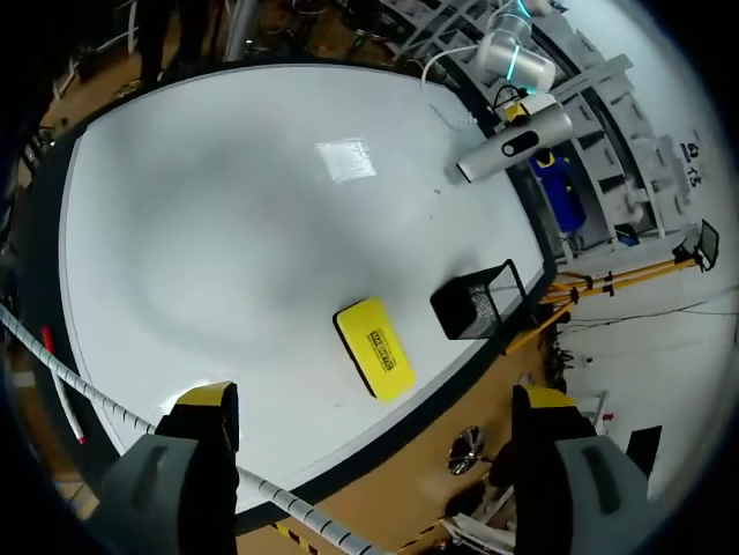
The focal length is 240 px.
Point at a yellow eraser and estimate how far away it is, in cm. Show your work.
Pixel: (371, 340)
Endpoints: (354, 361), (399, 339)
Size in the image = √((399 - 354)² + (361 - 339)²) = 50 px
True size ≈ 5.3 cm
Distance = focal length × true size / size in the image = 240 × 5.3 / 50 = 25.4 cm
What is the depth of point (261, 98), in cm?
25.3
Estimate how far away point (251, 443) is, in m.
0.18
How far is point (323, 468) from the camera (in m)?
0.21
